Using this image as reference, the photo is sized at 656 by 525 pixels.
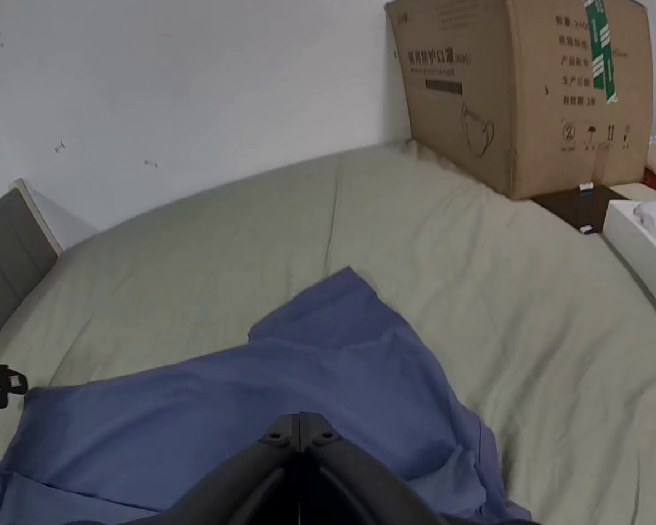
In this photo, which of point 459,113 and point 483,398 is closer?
point 483,398

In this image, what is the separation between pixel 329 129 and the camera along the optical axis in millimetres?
1035

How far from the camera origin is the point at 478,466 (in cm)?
20.4

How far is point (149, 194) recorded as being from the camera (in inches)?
40.71

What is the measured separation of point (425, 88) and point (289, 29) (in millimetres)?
462

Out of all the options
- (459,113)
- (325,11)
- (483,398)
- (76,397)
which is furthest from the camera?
(325,11)

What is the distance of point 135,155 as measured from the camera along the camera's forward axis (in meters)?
0.949

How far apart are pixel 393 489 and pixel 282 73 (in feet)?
3.577

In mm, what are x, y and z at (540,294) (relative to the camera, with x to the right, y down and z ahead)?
(290, 38, 369)

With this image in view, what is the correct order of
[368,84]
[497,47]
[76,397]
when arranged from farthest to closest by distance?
[368,84] → [497,47] → [76,397]

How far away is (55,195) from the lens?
0.937 m

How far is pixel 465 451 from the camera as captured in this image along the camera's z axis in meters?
0.218

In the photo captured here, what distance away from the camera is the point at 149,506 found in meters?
0.211

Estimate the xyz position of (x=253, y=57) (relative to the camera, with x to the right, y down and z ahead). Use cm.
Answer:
(-22.1, -66.2, 86.4)

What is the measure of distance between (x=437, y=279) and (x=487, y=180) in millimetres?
386

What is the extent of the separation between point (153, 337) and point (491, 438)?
1.567 ft

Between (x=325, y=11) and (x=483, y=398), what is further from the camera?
(x=325, y=11)

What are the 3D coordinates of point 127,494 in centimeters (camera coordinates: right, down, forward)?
(-20.4, 23.8, 22.1)

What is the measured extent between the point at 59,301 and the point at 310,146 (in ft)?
3.043

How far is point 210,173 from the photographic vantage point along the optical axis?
1.042 meters

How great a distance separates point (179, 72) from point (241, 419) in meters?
1.034

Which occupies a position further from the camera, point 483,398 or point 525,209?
point 525,209

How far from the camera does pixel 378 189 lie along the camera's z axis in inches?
28.59
